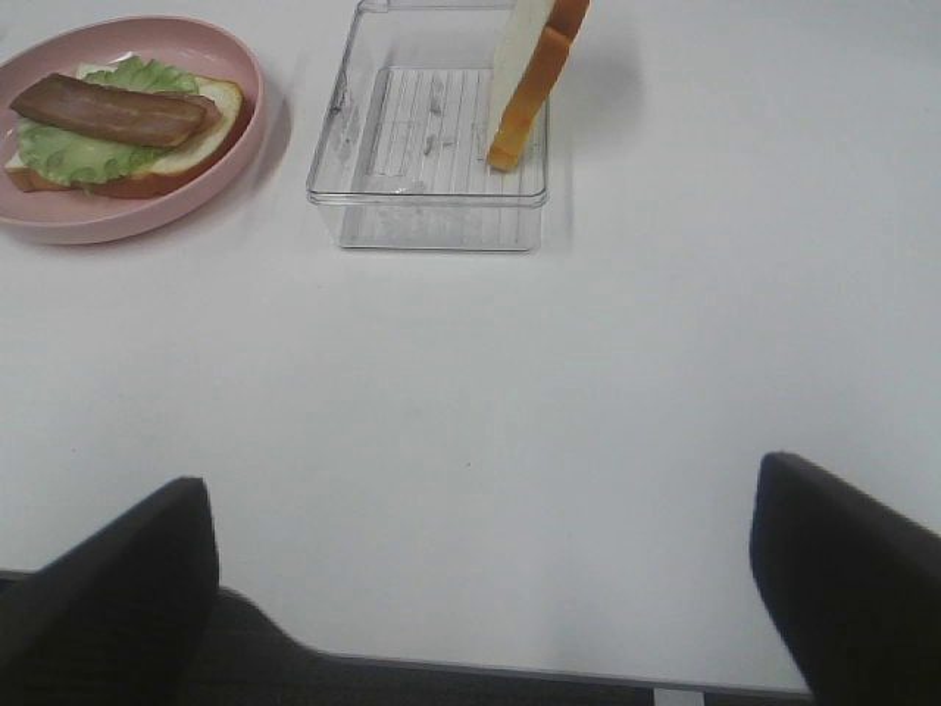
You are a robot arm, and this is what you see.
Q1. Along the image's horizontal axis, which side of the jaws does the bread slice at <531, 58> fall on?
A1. right

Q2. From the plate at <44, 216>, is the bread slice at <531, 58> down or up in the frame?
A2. up

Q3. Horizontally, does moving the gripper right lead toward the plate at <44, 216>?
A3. no

